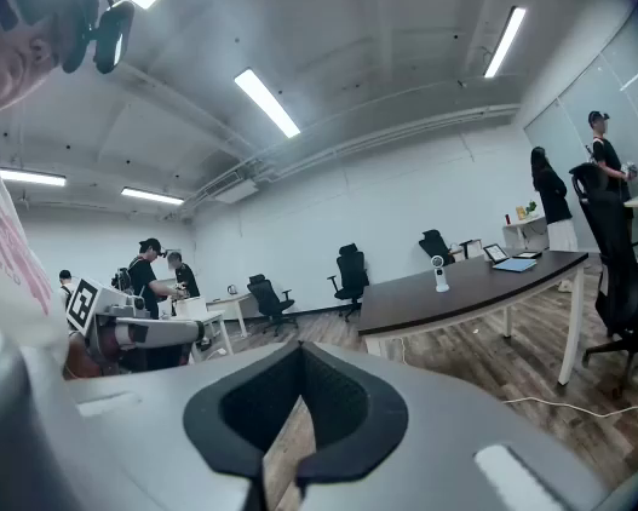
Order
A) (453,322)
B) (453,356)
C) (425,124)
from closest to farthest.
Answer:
(453,322) < (453,356) < (425,124)

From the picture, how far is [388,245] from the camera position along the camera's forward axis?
3.198 m

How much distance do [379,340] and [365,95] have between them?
12.672 ft

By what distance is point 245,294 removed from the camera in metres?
3.588

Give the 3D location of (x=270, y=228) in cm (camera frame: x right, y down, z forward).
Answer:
(-104.4, -59.2, 384.0)

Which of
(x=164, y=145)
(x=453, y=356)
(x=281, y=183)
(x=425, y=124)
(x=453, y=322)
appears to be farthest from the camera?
(x=281, y=183)

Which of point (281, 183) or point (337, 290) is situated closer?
point (337, 290)

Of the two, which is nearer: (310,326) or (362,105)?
(362,105)

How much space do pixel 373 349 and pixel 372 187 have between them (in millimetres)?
3112

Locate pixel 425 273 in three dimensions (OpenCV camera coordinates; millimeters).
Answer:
(823, 137, 1326)

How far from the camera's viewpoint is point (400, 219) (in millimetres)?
3116

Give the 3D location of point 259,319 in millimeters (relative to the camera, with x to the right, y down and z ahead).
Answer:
(-1371, 1499, 4028)

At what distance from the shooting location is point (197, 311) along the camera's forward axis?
1.701m

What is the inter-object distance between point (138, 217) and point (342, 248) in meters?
4.688

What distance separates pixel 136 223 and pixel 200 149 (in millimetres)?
2441

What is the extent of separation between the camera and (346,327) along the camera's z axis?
103.76 inches

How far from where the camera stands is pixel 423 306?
738mm

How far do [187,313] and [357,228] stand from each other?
2.931 metres

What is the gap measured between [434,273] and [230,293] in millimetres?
4036

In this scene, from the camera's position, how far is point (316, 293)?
3.618 metres

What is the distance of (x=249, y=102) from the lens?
2175mm

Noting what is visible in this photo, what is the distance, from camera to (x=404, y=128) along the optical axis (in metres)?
2.547
